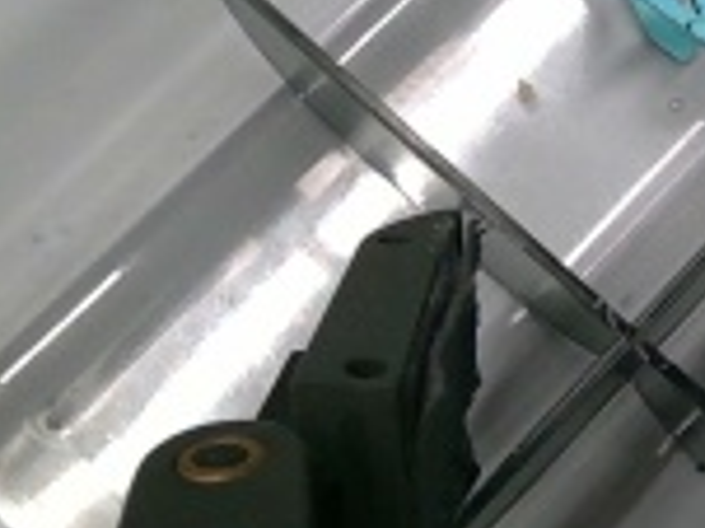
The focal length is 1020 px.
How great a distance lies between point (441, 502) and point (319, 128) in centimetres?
6.6

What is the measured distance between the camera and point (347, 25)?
0.131 m

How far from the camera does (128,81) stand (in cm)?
13.6

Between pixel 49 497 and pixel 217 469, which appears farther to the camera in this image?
pixel 49 497

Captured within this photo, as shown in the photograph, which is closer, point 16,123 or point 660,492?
point 660,492

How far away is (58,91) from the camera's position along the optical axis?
0.138 metres

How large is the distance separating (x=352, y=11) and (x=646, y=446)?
6.5 centimetres

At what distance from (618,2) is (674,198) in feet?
0.088

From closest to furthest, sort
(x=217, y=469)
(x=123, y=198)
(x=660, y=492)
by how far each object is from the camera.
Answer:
(x=217, y=469) → (x=660, y=492) → (x=123, y=198)

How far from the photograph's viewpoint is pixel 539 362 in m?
0.114

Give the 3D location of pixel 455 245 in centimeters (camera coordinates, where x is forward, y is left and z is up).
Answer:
(8.7, -0.9, 0.2)

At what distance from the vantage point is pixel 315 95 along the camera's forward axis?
122mm

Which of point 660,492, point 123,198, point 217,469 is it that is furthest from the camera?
point 123,198

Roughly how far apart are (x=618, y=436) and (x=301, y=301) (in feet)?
0.132

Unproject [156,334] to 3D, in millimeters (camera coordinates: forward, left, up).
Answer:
(126, 22, -8)

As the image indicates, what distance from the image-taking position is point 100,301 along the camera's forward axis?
129mm

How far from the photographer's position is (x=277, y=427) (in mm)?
65

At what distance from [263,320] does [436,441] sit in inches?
2.13

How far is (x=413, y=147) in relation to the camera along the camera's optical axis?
3.94 inches

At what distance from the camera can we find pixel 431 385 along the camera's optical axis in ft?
0.231

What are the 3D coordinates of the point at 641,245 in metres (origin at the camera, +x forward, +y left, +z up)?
(0.115, -0.034, 0.002)

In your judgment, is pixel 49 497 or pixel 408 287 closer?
pixel 408 287

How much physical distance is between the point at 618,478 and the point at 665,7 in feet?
0.180
